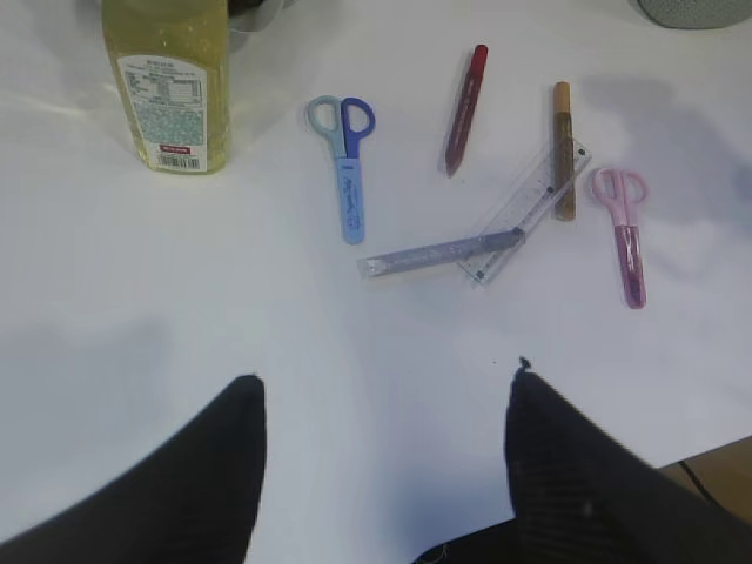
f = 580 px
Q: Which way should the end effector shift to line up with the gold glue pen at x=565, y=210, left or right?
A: Right for the gold glue pen at x=565, y=210.
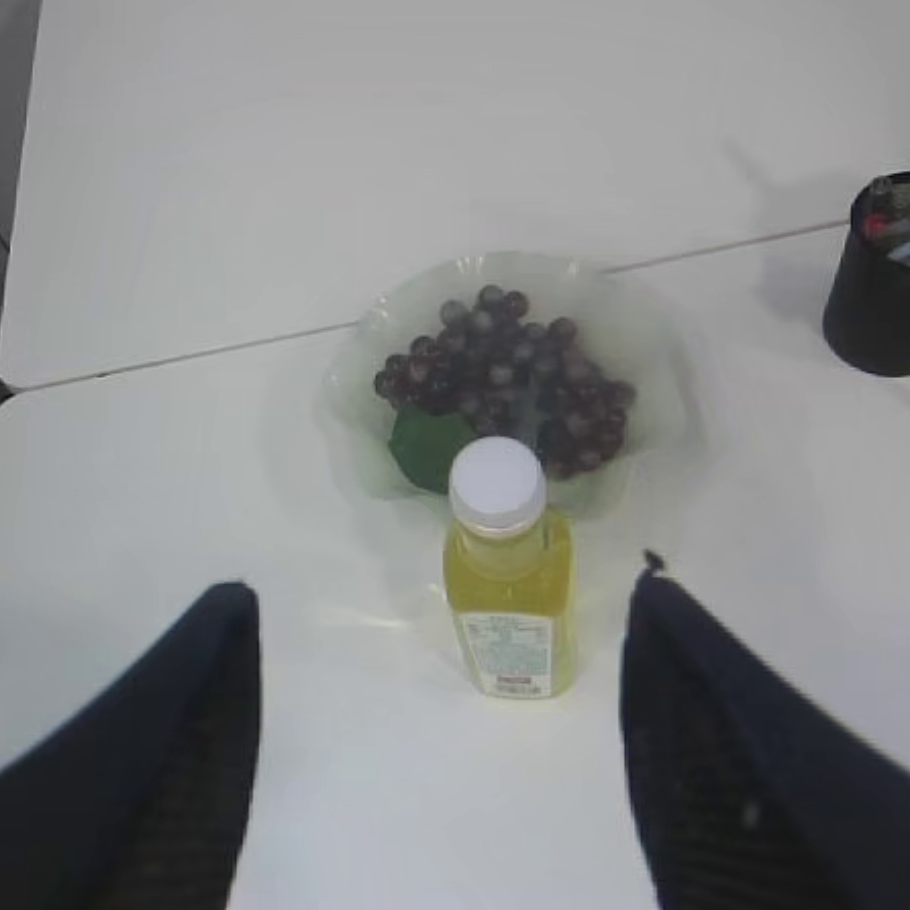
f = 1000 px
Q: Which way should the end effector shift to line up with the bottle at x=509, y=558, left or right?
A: Right for the bottle at x=509, y=558.
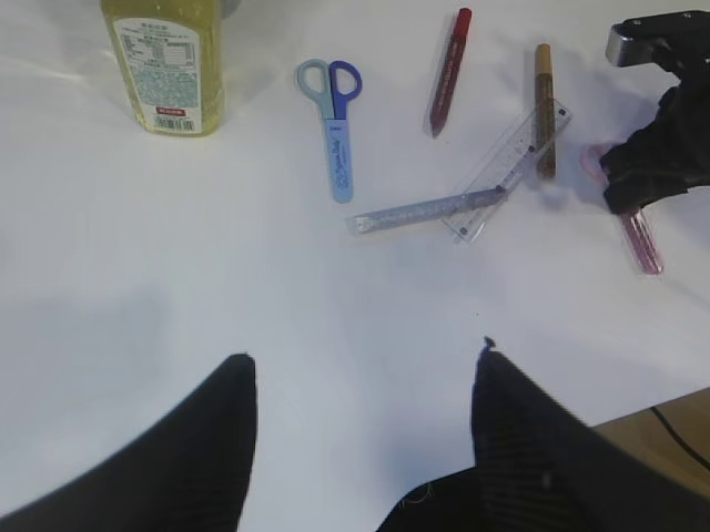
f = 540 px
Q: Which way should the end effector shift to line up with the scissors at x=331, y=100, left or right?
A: Left for the scissors at x=331, y=100.
